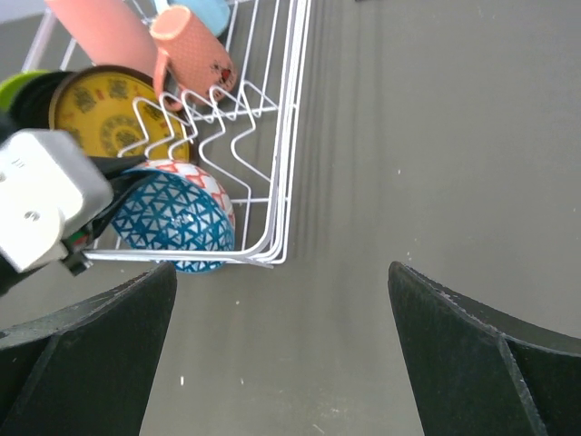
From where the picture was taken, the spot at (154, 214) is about 13.0 inches away.
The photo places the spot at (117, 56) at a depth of 16.4 inches.
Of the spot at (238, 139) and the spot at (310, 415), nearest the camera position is the spot at (310, 415).
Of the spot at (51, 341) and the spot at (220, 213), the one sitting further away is the spot at (220, 213).
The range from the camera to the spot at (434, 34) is 15.5 inches.
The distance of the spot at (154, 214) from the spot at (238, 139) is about 5.5 inches.
